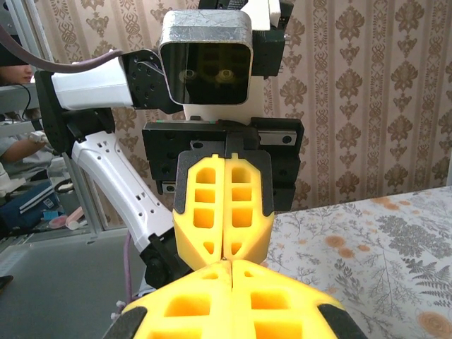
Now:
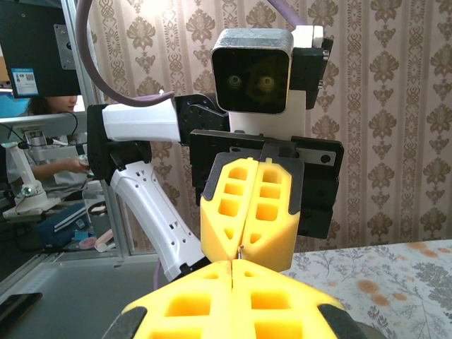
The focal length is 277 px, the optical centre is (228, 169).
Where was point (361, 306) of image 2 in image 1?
[329, 260]
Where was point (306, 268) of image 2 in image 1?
[278, 229]
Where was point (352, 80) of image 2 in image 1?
[318, 39]
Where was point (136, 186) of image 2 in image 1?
[98, 157]
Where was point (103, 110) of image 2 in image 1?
[52, 77]
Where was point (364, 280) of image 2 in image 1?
[332, 236]
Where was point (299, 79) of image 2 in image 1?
moved
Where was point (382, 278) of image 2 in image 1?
[348, 233]
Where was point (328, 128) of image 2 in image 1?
[295, 89]
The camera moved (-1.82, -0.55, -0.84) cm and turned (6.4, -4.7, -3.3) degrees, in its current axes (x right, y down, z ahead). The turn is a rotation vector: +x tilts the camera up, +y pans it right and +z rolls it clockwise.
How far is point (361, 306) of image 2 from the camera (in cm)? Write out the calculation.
In image 1: (329, 260)
Lens distortion: small
Without the rotation = (329, 260) rotated by (-6.4, 4.7, 3.3) degrees = (354, 307)
Parallax in x = 354 - 361 = -7 px, too small to triangulate
Depth by eye ≈ 49.4 cm
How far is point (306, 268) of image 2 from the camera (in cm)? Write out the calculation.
In image 1: (278, 229)
Lens distortion: small
Without the rotation = (278, 229) rotated by (-6.4, 4.7, 3.3) degrees = (299, 267)
Parallax in x = 299 - 306 = -7 px, too small to triangulate
Depth by eye ≈ 62.3 cm
